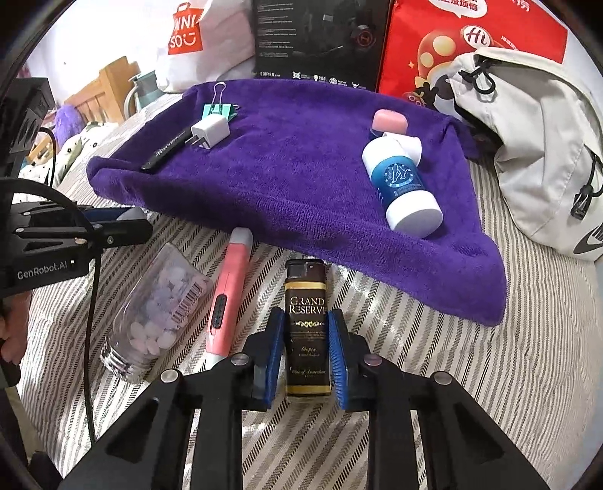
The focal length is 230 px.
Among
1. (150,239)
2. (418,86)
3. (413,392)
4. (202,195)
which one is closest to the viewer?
(413,392)

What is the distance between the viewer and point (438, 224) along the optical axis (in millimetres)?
131

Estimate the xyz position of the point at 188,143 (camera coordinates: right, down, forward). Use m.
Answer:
(-0.128, -0.122, 0.206)

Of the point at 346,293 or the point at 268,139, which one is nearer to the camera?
the point at 346,293

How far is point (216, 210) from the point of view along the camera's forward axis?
0.136 metres

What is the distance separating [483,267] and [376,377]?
8.6 cm

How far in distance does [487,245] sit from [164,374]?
0.167 metres

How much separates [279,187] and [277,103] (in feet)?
0.510

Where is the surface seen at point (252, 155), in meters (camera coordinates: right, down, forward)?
(-0.049, -0.091, 0.192)

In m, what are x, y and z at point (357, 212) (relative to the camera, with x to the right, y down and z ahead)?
(0.036, -0.032, 0.160)

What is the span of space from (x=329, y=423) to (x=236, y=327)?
0.074m

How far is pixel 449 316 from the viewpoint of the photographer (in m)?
0.125

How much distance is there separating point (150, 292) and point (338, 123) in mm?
237

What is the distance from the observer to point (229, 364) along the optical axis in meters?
0.072

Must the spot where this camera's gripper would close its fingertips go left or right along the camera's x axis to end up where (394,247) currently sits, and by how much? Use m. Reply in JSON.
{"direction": "right", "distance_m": 0.042}

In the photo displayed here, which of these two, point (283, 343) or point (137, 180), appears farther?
point (137, 180)

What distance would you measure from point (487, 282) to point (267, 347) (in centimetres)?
12.3

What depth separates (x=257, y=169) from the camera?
18.3cm

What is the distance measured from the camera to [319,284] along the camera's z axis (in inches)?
4.93

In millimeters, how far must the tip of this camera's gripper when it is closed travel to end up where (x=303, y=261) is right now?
34

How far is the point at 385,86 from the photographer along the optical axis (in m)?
0.240

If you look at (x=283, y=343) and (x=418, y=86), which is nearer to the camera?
(x=283, y=343)

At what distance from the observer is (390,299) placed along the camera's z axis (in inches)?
5.13

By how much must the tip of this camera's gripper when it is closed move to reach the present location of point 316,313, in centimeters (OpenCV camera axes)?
(0.4, -0.7, -1.2)

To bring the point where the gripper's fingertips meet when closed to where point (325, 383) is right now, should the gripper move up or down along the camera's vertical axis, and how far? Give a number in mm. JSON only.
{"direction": "down", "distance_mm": 26}

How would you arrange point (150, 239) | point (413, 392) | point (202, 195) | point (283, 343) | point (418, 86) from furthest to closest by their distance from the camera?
point (418, 86) → point (150, 239) → point (202, 195) → point (283, 343) → point (413, 392)

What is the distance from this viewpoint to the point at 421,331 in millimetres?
120
